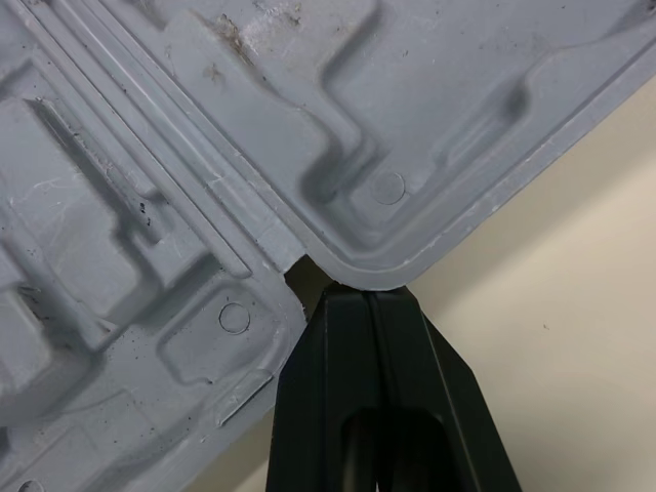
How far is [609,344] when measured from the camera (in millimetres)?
95

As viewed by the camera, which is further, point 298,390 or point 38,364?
point 38,364

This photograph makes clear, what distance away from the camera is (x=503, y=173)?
80 mm

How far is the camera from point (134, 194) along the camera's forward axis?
0.097 metres

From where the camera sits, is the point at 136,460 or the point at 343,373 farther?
the point at 136,460

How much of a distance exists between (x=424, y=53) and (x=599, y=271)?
0.068m

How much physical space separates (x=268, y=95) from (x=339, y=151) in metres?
0.021

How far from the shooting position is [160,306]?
0.098m

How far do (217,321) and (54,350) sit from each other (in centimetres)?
3.9

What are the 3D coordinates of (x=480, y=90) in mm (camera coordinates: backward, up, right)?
(-90, 37, 35)

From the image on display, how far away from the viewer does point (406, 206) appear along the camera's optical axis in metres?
0.091

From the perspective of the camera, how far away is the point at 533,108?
0.258 feet

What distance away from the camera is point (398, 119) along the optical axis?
9.5 cm

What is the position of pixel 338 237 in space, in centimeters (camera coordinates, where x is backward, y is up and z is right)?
(-8.7, 0.3, 0.2)

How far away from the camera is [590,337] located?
0.096 meters

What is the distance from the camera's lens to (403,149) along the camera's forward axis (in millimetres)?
94

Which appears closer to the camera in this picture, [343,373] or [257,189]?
[343,373]

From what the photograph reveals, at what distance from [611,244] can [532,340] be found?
0.031 meters

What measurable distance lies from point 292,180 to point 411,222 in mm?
27

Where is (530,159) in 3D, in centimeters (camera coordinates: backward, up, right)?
(-7.8, 1.8, 4.0)
